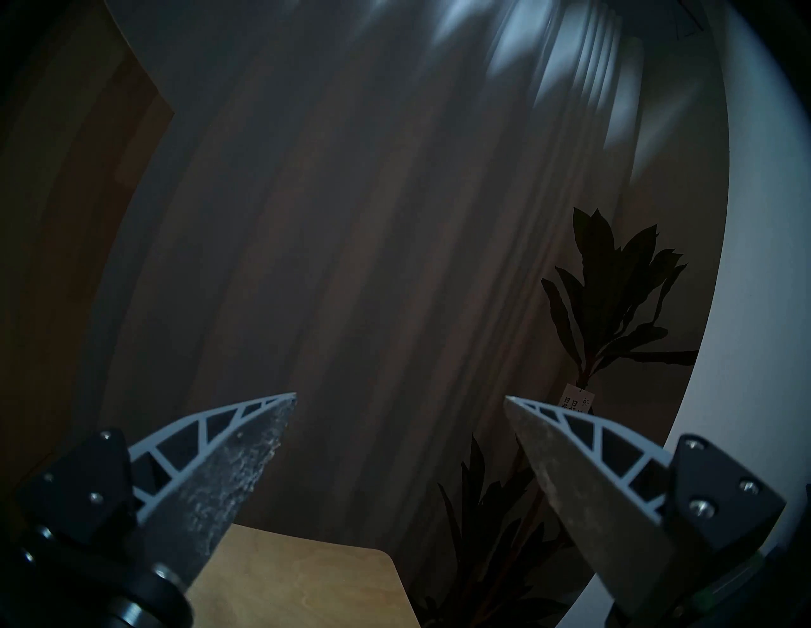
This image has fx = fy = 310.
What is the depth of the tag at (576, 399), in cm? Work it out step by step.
Actual size ≈ 8.2 cm
Opposite edges: (562, 394), (591, 405)
Size in pixels = √((591 − 562)² + (405 − 394)²) = 31 px
Depth = focal length × actual size / size in pixels = 310 × 8.2 / 31 = 82.0 cm
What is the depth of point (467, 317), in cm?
96.3
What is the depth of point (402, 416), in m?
0.907
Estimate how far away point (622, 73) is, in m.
1.166
